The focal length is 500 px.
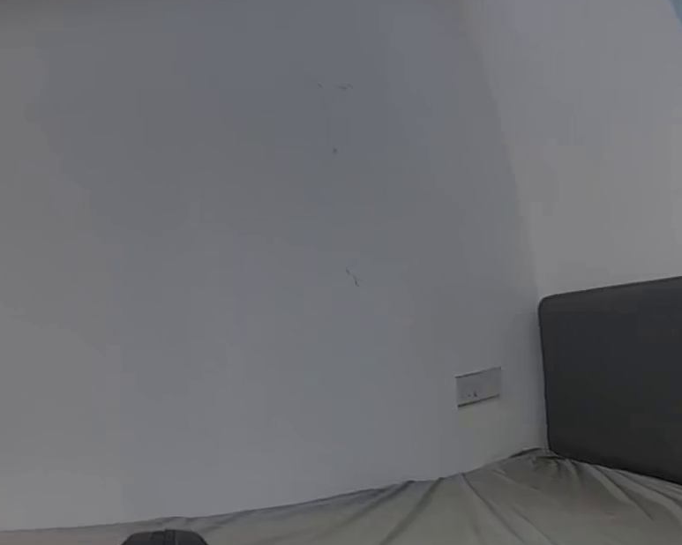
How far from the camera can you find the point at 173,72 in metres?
1.446

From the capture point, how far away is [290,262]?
1.469 m

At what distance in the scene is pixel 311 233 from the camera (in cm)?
150.0

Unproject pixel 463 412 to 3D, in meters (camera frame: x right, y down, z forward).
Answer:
(0.412, 0.429, 1.577)

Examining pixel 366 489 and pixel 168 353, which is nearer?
pixel 168 353

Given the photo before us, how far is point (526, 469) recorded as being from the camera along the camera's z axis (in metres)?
1.463

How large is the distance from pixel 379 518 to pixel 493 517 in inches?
11.68

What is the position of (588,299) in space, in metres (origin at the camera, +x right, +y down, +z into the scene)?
(0.752, 0.063, 1.435)

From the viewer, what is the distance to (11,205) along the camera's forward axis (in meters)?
1.233

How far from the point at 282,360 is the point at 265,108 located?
77.4 cm

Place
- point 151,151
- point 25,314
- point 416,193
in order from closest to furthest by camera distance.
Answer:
point 25,314, point 151,151, point 416,193

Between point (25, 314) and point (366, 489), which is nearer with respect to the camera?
point (25, 314)

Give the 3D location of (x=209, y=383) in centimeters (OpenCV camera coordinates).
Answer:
(-36.1, 31.2, 134.8)

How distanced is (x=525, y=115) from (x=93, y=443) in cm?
172.5

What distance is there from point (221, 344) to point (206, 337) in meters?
0.047

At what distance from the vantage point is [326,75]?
160.2 centimetres

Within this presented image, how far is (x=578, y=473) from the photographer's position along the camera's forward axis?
4.435 ft

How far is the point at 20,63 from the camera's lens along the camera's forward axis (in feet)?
4.259

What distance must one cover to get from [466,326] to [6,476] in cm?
149.1

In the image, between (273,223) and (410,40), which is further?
(410,40)

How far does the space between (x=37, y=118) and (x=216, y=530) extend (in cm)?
133.5

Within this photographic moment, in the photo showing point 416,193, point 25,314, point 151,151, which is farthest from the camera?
point 416,193

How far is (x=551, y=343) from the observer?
1.596 m
